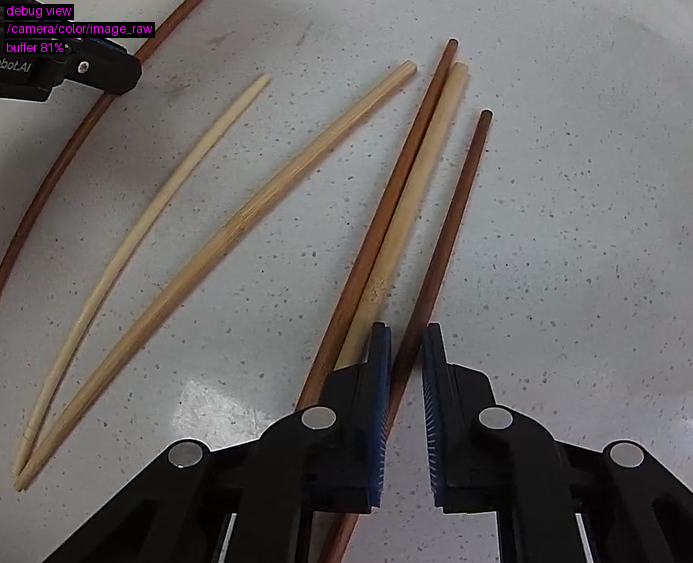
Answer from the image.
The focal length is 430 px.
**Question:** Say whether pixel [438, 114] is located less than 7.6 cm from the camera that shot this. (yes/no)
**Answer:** No

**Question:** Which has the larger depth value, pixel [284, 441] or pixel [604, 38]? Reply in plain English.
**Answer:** Measured from the camera, the farther of pixel [284, 441] and pixel [604, 38] is pixel [604, 38].

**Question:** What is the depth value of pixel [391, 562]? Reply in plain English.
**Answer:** Along the camera's viewing axis, pixel [391, 562] is 11.3 cm out.

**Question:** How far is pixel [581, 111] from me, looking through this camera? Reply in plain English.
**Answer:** Looking through the camera, pixel [581, 111] is about 15.1 cm away.

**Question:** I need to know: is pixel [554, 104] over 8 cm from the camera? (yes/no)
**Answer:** Yes

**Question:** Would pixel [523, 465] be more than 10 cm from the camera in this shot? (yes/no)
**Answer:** No

